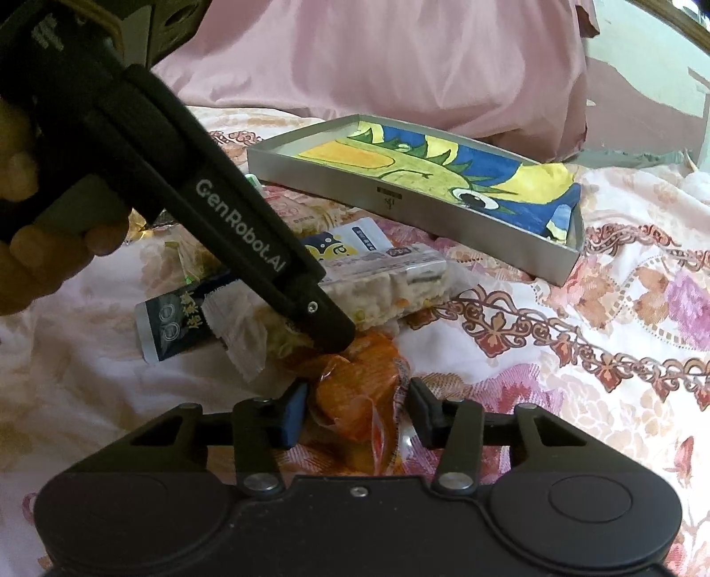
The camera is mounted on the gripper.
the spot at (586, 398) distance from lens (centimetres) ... 16.4
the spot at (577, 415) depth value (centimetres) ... 15.5
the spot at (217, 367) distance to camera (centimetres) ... 16.0
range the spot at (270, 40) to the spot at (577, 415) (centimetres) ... 85.0
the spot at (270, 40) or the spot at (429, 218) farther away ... spot at (270, 40)
